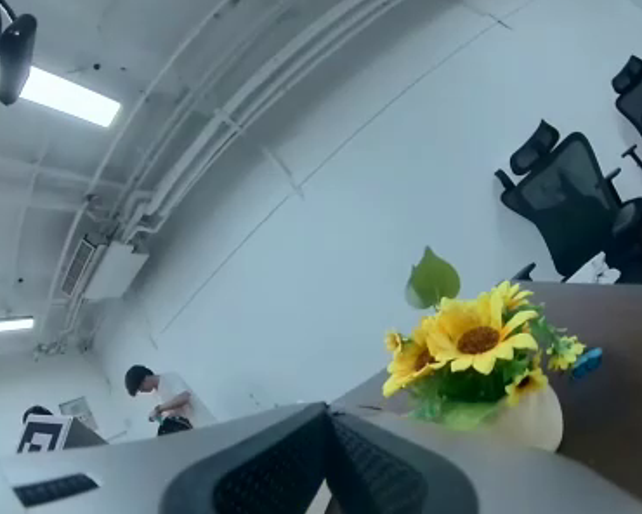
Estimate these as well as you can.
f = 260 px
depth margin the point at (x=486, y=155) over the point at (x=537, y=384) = 1.50 m.
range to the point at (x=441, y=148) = 1.77 m.
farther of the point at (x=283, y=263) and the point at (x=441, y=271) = The point at (x=283, y=263).
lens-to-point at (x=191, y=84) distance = 2.15 m.
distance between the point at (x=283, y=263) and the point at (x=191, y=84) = 1.95 m.
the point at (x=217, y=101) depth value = 2.41 m.
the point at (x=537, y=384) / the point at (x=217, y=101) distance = 3.08 m.
